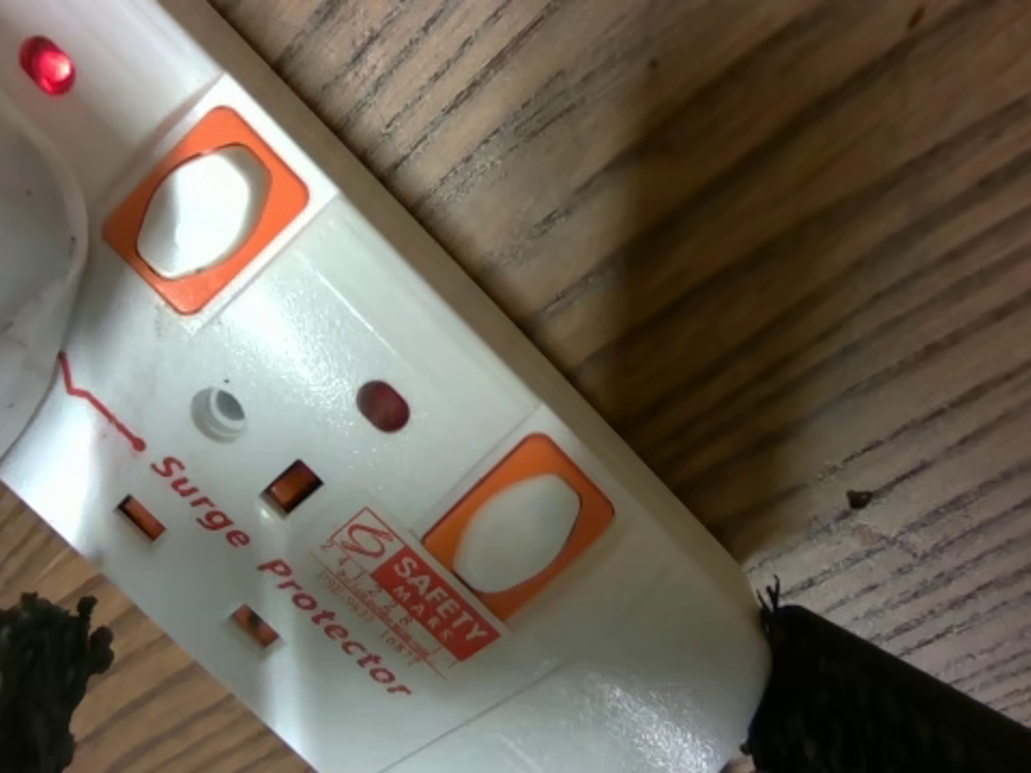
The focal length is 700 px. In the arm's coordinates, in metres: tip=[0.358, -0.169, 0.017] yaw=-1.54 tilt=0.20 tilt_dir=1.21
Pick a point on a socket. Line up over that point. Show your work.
Socket: at (389, 494)
Where the gripper would land: (422, 639)
Error right in the image ≈ -0.004 m
Error up in the image ≈ 0.022 m
Image right, in the arm's axes = (cos(yaw), sin(yaw)) = (cos(-1.54), sin(-1.54)) = (0.031, -1.000)
Image up, in the arm's axes = (-sin(yaw), cos(yaw)) = (1.000, 0.031)
Move = error right × image right + error up × image up = -0.004 × (0.031, -1.000) + 0.022 × (1.000, 0.031) = (0.022, 0.005) m
Target = tip + move = (0.358, -0.169) + (0.022, 0.005) = (0.380, -0.164) m
Distance to move = √(0.022² + 0.005²) = 0.023 m
Already lined up (within 0.02 m)? 0.023 ≥ 0.02, so no
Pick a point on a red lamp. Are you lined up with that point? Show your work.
Red lamp: at (50, 67)
Where the gripper would land: (422, 639)
Error right in the image ≈ -0.045 m
Error up in the image ≈ 0.072 m
Image right, in the arm's axes = (cos(yaw), sin(yaw)) = (cos(-1.54), sin(-1.54)) = (0.031, -1.000)
Image up, in the arm's axes = (-sin(yaw), cos(yaw)) = (1.000, 0.031)
Move = error right × image right + error up × image up = -0.045 × (0.031, -1.000) + 0.072 × (1.000, 0.031) = (0.071, 0.047) m
Target = tip + move = (0.358, -0.169) + (0.071, 0.047) = (0.429, -0.122) m
Distance to move = √(0.071² + 0.047²) = 0.085 m
Lined up (within 0.02 m)? 0.085 ≥ 0.02, so no
